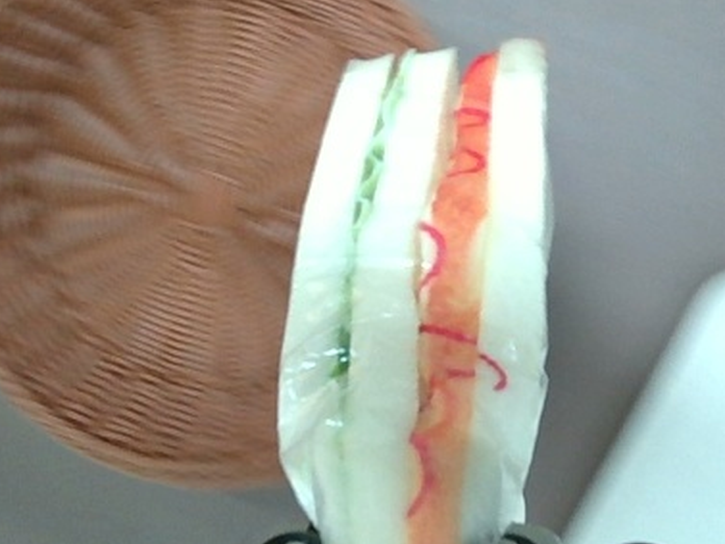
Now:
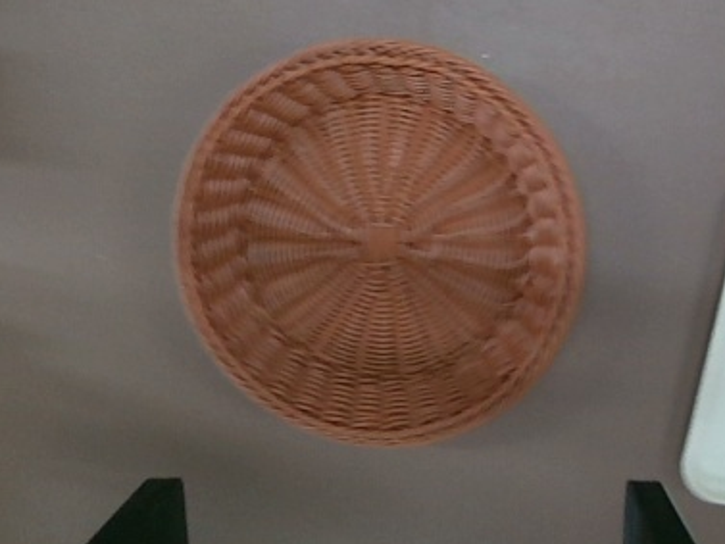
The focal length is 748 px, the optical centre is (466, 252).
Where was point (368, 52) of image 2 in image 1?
out of view
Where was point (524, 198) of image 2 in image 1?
hidden
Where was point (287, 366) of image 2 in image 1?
[44, 326]
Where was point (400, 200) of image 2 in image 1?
[257, 152]
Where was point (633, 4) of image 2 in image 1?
out of view
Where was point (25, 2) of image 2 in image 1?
out of view
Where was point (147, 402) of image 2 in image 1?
out of view
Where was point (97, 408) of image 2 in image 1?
out of view
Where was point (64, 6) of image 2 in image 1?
out of view
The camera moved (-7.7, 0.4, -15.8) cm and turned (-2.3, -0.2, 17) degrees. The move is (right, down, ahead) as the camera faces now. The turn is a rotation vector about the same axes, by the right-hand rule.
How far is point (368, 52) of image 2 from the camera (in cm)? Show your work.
In image 1: out of view, so can't triangulate
Estimated depth ~ 50.2 cm
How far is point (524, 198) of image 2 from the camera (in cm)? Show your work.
In image 1: hidden, so can't triangulate
Estimated depth ~ 55.5 cm
